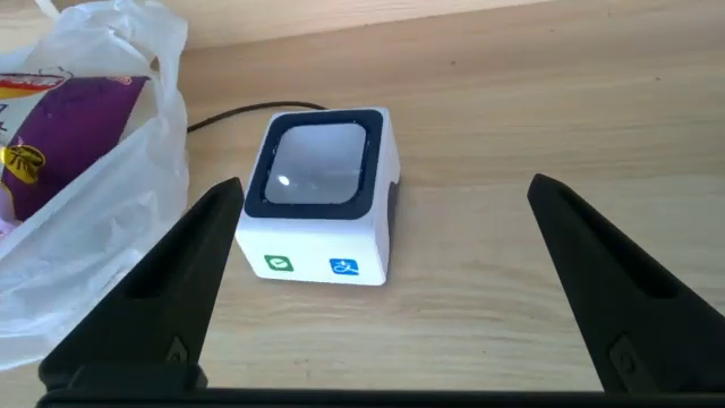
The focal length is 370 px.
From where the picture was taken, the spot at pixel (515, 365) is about 7.8in away.
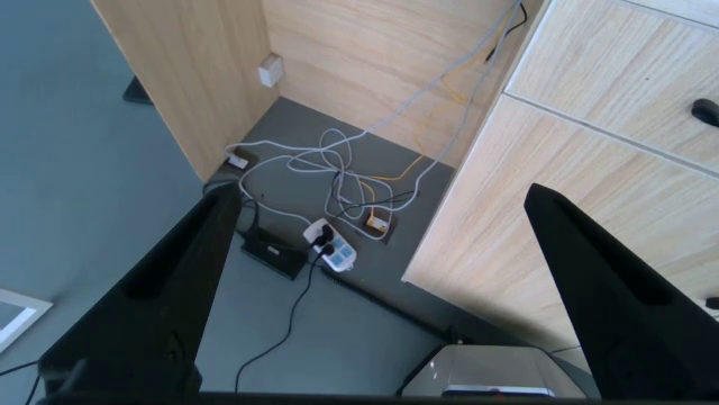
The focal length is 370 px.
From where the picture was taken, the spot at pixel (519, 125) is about 17.9in away.
